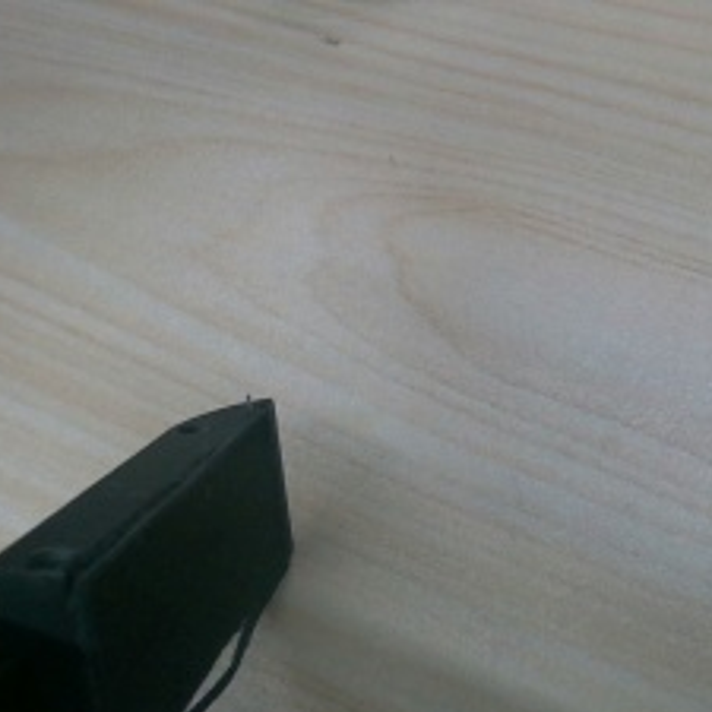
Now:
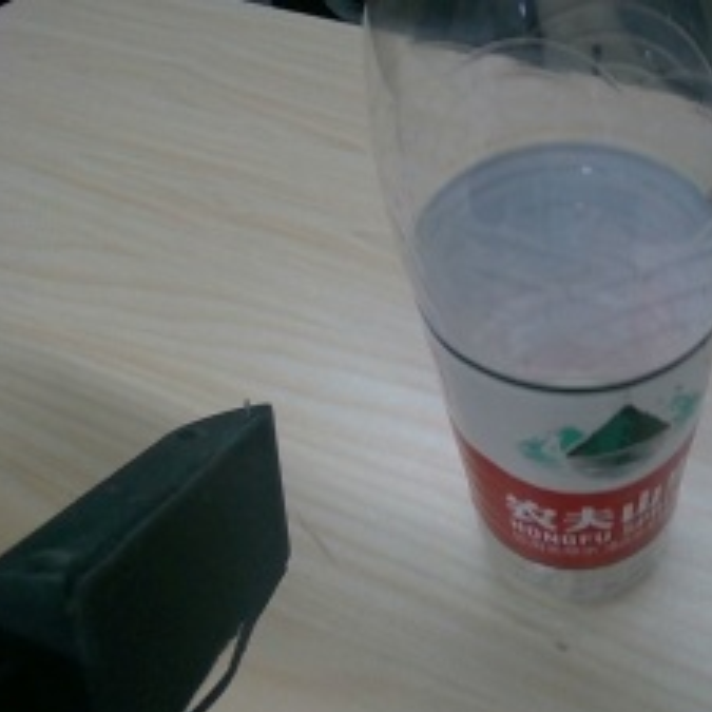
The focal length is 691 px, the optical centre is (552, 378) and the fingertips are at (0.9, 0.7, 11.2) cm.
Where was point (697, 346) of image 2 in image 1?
out of view
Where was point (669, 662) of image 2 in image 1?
[483, 48]
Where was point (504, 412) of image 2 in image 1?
out of view
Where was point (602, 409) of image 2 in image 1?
out of view
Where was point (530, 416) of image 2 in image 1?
out of view
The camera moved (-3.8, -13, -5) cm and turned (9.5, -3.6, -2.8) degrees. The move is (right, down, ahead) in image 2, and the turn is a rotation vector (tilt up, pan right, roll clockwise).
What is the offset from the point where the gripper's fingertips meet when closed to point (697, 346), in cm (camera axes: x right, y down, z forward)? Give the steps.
Match in image 1: out of view, so can't triangulate
Depth by eye ~ 12.2 cm
Right of the camera = (x - centre x) * depth / focal length = (697 - 552) * 12.2 / 691 = 2.6 cm
Down from the camera = (y - centre y) * depth / focal length = (346 - 378) * 12.2 / 691 = -0.6 cm
Offset = (right, down, depth) - fingertips = (2.6, -0.6, 12.2) - (0.9, 0.7, 11.2) = (1.7, -1.3, 1.0) cm
Between the fingers? maybe
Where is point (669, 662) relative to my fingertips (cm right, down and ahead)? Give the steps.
Match in image 1: (483, 48)
Lens distortion: small
With the camera's turn undone = (483, 48) rotated by (-9.5, 3.6, 2.8) degrees = (542, 179)
Parallax in y = 179 - 662 = -483 px
Pixels from centre = 179 - 378 = -199 px
Depth = (focal length * move down - pixels from centre * move ahead) / parallax = (691 * (-13) - (-199) * (-5)) / (-483) = (-8983 - 995) / (-483) = -9978 / (-483) = 20.7 cm
Right of the camera = (x - centre x) * depth / focal length = (669 - 552) * 20.7 / 691 = 3.5 cm
Down from the camera = (y - centre y) * depth / focal length = (662 - 378) * 20.7 / 691 = 8.5 cm
Offset = (right, down, depth) - fingertips = (3.5, 8.5, 20.7) - (0.9, 0.7, 11.2) = (2.6, 7.8, 9.5) cm
Between the fingers? no
